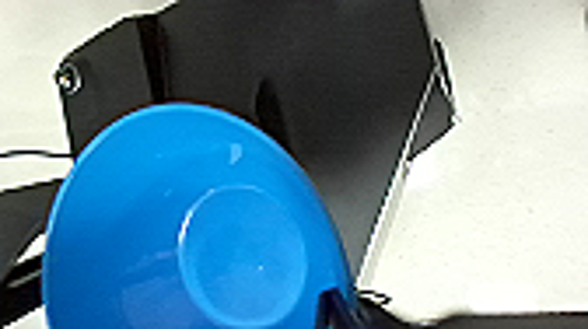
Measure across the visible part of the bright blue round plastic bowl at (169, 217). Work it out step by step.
Real size ≈ 13.8 cm
Endpoints: (50, 217), (327, 217)
Size in pixels = 327 - 50 = 277 px
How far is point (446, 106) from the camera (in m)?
0.403
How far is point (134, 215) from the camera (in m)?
0.180
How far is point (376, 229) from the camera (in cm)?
38.9
